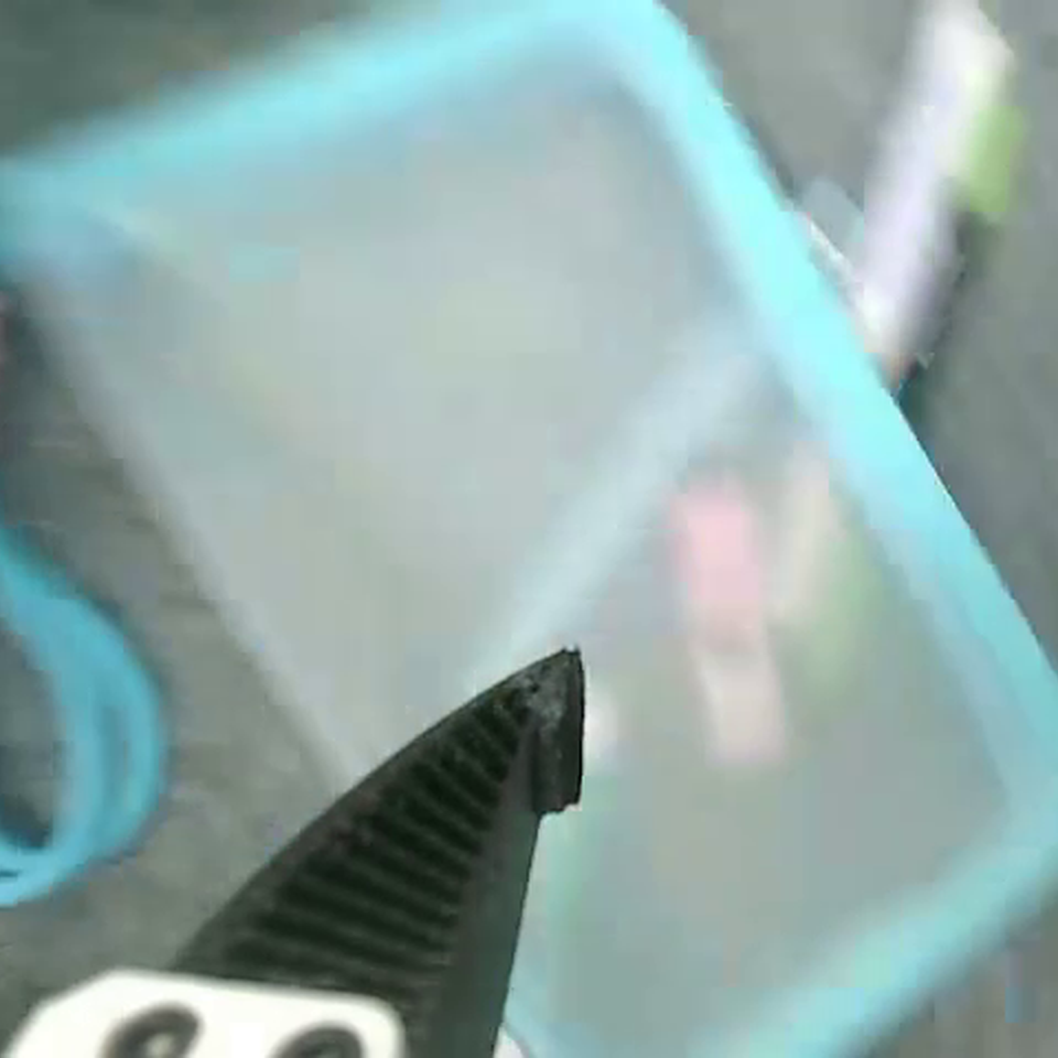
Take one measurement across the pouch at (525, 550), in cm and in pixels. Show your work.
True size ≈ 14.7 cm
Opposite edges: (285, 702), (861, 339)
Size in the image = √((861 - 285)² + (702 - 339)²) = 681 px
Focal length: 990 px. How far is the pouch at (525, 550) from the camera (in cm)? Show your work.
Depth = focal length × true size / size in the image = 990 × 14.7 / 681 = 21.4 cm
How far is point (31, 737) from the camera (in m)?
0.200
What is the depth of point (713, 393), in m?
0.217
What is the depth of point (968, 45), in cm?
22.4
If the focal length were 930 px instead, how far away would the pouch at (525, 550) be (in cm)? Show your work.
Depth = focal length × true size / size in the image = 930 × 14.7 / 681 = 20.1 cm
